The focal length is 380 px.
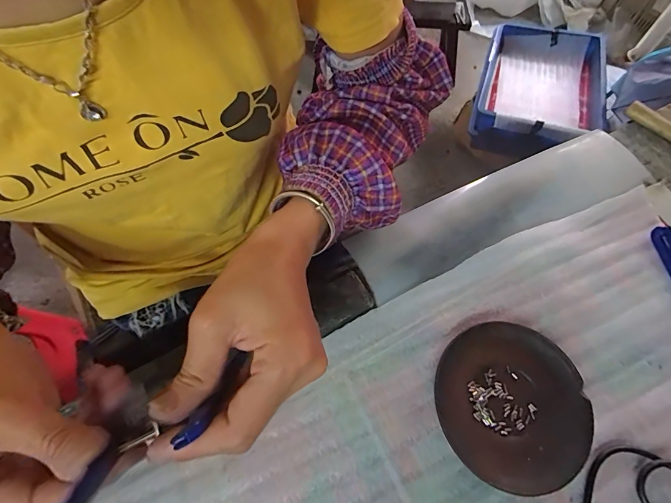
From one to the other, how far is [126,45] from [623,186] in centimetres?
45.8

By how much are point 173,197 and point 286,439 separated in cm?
19.7

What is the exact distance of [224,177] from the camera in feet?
0.955

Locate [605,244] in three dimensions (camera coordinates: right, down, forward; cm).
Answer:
(26.7, -0.7, 35.7)

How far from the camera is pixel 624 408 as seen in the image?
0.994 feet

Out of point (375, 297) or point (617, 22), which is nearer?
point (375, 297)

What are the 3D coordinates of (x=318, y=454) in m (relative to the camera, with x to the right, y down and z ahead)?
(-0.011, 0.145, 0.290)

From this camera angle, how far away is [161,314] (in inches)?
16.50

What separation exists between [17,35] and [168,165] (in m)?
0.100

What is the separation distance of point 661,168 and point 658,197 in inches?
1.84

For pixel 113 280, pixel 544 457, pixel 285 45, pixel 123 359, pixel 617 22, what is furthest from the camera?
pixel 617 22

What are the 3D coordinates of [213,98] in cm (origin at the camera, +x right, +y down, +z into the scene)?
(-7.4, -9.5, 23.2)

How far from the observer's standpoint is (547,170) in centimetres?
40.1

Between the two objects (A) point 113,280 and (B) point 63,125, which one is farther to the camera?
(A) point 113,280

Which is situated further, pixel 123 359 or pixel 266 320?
pixel 123 359

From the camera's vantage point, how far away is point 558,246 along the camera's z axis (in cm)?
35.0

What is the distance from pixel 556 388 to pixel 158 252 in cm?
37.3

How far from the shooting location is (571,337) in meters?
0.324

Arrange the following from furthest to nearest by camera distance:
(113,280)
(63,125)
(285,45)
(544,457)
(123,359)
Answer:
(123,359)
(113,280)
(544,457)
(285,45)
(63,125)

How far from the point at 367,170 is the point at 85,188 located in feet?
0.597

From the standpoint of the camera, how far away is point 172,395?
0.653 ft

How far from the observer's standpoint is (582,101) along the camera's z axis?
0.923 meters

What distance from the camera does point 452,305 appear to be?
332mm
